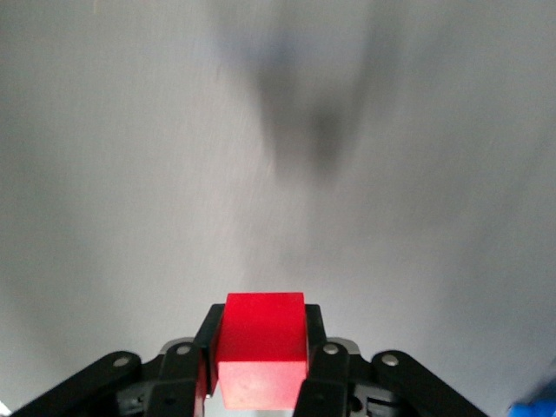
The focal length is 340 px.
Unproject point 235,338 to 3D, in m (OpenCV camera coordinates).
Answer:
(-0.017, 0.050, 0.131)

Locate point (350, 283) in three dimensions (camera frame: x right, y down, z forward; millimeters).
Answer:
(54, 56, 257)

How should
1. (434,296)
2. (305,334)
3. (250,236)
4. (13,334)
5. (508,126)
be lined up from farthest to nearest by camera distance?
(13,334) → (434,296) → (250,236) → (508,126) → (305,334)

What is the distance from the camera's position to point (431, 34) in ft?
0.523

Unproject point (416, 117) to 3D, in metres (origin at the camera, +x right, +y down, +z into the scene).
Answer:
(0.074, -0.050, 0.182)

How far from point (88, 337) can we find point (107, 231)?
0.453 feet

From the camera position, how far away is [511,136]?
18.7 cm

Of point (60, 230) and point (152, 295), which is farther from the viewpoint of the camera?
point (152, 295)

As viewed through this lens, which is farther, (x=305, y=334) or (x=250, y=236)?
(x=250, y=236)

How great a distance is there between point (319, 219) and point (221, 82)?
0.342 feet

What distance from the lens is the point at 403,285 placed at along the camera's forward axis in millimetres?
256

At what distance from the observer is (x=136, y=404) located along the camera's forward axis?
105mm

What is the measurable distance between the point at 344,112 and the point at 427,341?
22.5 cm

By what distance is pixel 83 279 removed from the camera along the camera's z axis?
0.264 meters

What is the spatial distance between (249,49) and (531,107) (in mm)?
151

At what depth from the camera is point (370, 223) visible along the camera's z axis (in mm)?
224

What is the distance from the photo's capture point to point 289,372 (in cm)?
12.7

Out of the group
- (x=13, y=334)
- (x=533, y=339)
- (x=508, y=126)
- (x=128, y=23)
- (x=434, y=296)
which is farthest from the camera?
(x=13, y=334)

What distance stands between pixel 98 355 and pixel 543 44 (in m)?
0.412

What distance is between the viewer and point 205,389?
124 mm

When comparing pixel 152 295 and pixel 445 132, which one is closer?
pixel 445 132

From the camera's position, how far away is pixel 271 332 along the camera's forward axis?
5.28 inches

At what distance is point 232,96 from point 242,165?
41 mm
